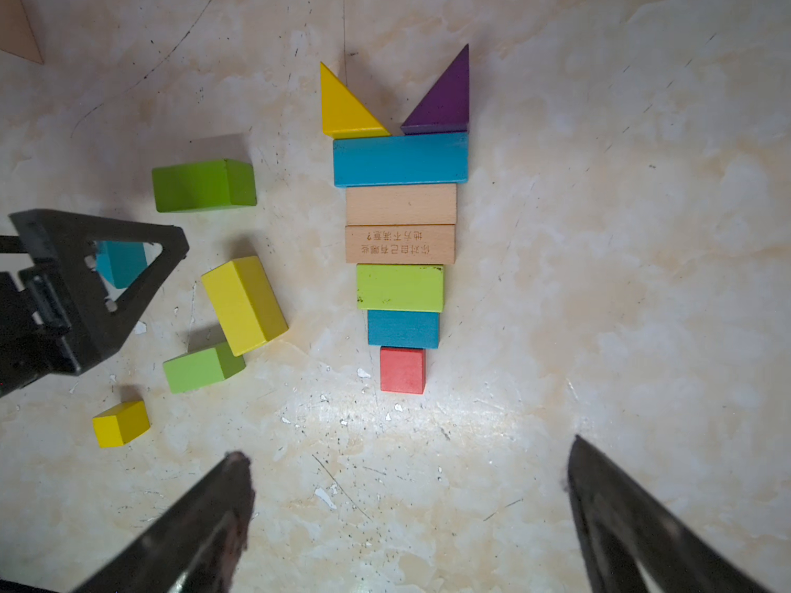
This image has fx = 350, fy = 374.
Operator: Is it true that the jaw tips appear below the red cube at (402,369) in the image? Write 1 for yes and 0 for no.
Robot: 1
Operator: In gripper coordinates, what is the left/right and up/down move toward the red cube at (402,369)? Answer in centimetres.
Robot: left by 0.8 centimetres / down by 8.0 centimetres
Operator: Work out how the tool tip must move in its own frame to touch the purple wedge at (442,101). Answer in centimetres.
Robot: right by 1.7 centimetres / up by 7.7 centimetres / forward by 16.6 centimetres
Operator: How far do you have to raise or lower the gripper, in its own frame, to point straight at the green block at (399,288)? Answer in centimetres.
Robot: down by 3.0 centimetres
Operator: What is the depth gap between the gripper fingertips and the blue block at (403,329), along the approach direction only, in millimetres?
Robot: 137 millimetres
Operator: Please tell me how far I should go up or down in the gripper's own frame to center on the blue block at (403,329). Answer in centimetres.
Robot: down by 5.5 centimetres
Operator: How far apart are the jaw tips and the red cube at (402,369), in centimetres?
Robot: 15.0 centimetres
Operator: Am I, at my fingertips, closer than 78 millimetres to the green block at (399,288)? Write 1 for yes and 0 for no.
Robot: 0
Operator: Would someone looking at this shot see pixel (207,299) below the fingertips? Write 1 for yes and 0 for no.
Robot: 0
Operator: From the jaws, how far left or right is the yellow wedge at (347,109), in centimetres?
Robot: left by 4.1 centimetres
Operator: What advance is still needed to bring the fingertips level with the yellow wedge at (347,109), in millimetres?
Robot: 174 millimetres
